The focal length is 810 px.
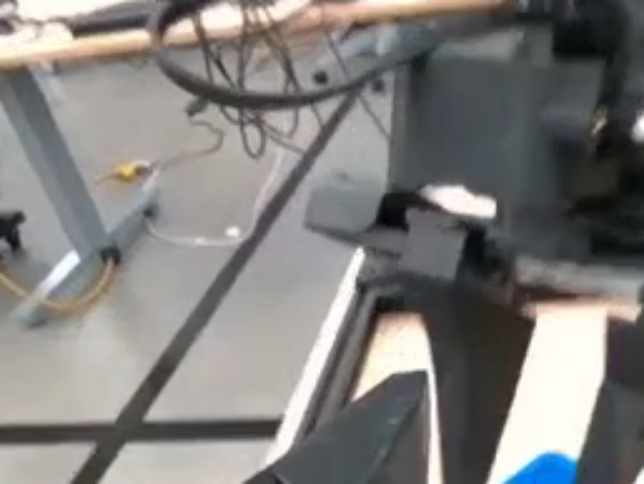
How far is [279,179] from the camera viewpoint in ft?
9.949

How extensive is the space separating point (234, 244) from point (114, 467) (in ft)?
3.144

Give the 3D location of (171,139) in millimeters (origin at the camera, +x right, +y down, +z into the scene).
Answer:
(-609, -428, 3614)

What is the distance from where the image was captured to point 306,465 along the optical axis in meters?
0.078

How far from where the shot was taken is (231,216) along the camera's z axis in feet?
9.388

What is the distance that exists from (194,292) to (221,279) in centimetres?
8.8

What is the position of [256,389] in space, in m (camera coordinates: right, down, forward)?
(-0.147, 0.352, 1.981)

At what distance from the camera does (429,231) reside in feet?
0.793

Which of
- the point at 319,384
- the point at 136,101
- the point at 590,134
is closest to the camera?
the point at 590,134

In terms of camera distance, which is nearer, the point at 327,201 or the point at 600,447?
the point at 600,447

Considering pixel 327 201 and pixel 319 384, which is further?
pixel 319 384

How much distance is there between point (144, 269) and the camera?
2.696 m

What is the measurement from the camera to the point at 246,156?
3315 mm

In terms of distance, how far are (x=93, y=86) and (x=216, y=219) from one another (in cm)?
205.9

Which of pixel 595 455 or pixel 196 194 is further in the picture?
pixel 196 194

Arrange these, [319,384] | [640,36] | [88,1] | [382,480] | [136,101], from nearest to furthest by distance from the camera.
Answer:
[382,480]
[640,36]
[319,384]
[88,1]
[136,101]

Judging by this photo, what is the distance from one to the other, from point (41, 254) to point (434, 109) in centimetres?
287.8

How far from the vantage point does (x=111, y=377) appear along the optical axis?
220.8cm

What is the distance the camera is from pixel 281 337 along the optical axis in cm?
214.7

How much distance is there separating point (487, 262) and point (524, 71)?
0.275 feet

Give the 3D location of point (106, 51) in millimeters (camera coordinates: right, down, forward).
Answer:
(-460, -417, 1922)

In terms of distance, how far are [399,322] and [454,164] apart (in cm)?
39.1

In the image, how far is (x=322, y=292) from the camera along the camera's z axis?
228.2 cm
